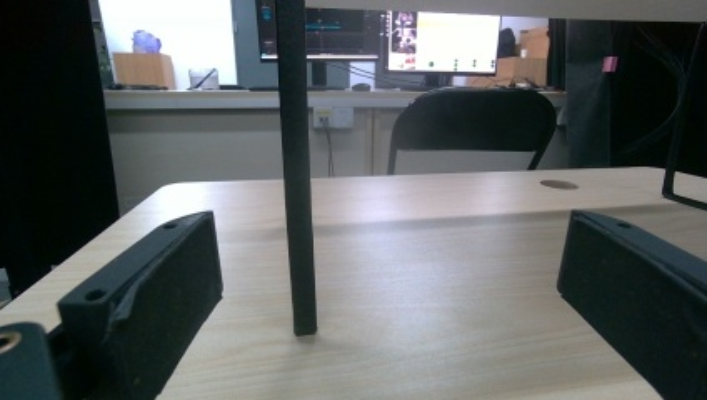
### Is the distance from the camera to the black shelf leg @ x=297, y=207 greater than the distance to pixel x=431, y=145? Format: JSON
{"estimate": false}

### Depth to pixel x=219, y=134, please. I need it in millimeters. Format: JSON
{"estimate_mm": 1449}

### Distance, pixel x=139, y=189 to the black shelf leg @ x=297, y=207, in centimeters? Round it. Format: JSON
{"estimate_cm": 153}

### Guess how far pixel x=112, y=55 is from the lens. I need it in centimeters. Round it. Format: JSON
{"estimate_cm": 378}

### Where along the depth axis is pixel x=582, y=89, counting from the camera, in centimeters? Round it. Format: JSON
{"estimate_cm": 137}

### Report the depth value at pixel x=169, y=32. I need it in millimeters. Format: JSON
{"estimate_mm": 3825}

